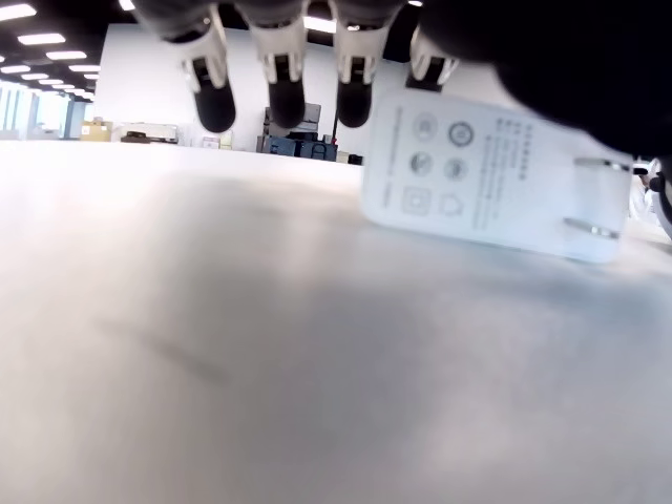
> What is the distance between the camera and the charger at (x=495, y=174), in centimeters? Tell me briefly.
8.5 cm.
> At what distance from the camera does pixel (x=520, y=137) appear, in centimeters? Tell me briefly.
Approximately 8.2 cm.
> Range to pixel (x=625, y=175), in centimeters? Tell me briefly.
Roughly 7.5 cm from the viewpoint.
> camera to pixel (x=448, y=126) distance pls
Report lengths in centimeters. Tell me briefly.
The depth is 8.7 cm.
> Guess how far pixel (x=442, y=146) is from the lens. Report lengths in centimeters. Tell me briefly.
About 8.8 cm from the camera.
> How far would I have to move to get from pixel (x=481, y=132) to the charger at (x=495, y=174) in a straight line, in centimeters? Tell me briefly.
That's roughly 0.9 cm.
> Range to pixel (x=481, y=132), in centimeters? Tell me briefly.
It's roughly 8.4 cm from the lens.
